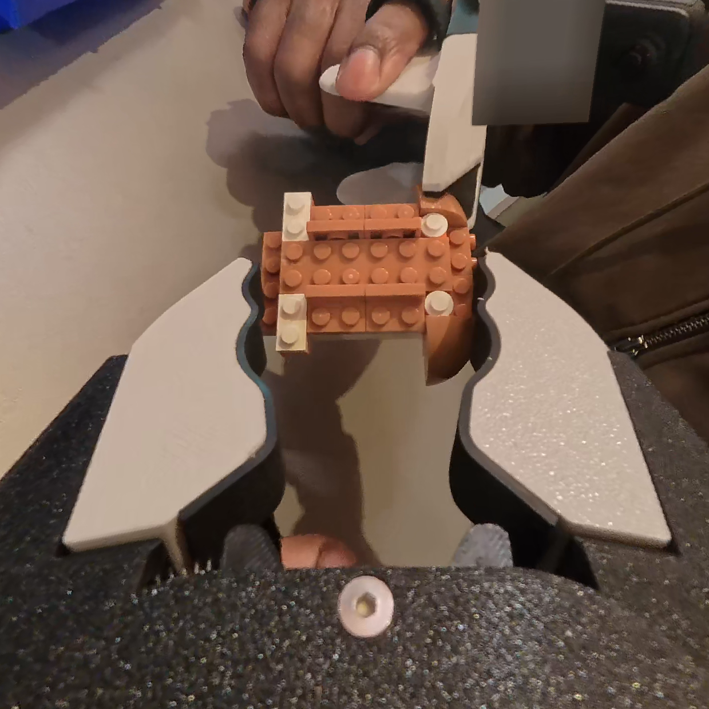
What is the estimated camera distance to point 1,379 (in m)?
0.14

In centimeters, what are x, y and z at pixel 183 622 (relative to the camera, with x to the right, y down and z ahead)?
(-1.8, 2.7, 5.4)

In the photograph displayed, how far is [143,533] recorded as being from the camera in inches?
2.59

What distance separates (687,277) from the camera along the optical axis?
24.7 centimetres

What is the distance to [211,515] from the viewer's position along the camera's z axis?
7.0 cm

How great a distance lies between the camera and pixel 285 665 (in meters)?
0.05

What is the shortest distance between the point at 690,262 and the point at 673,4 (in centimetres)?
13.3

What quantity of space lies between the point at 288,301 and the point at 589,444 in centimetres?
8.0

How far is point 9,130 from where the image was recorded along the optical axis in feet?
0.55

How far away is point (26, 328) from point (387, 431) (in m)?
0.14

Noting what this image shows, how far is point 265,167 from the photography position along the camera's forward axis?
24.7 centimetres

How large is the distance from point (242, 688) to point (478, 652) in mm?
23

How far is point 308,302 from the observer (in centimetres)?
12.7

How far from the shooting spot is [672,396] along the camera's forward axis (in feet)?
0.82

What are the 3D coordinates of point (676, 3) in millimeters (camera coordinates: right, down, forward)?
(134, -147, 168)

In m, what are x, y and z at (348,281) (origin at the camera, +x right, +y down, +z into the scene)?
(-0.001, -0.022, 0.125)
